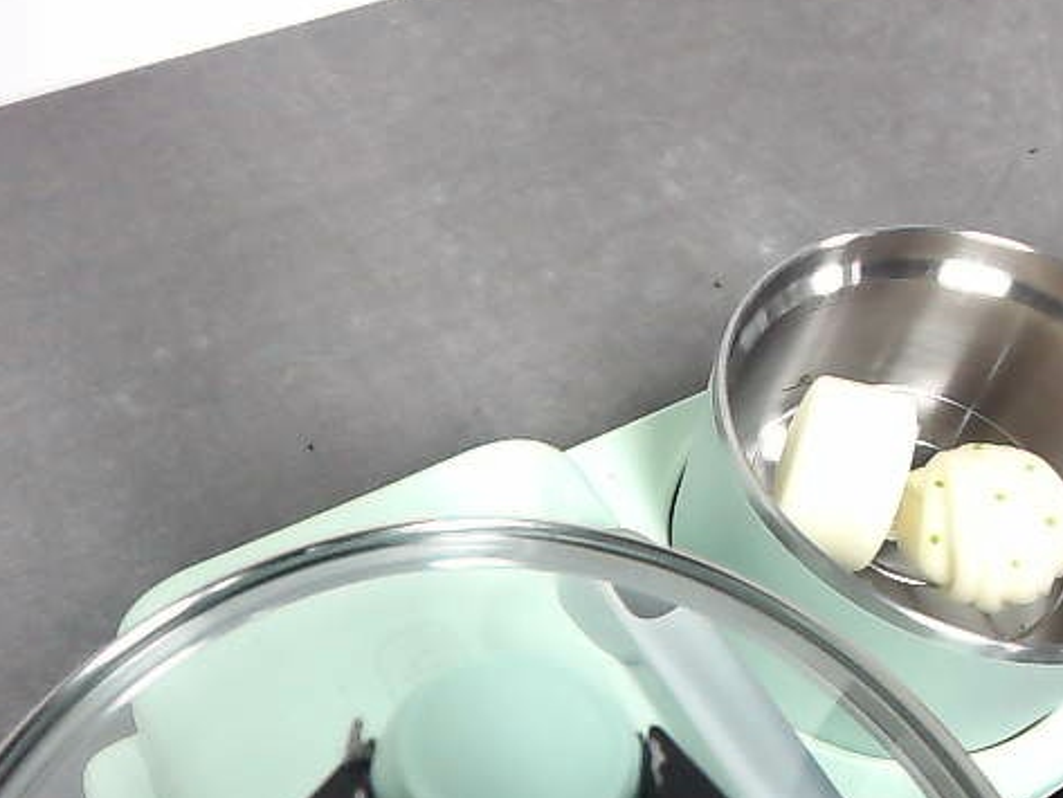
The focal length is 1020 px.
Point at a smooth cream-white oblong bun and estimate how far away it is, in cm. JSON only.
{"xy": [846, 457], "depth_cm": 32.3}
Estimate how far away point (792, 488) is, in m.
0.324
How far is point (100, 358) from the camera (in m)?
0.477
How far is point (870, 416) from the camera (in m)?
0.329
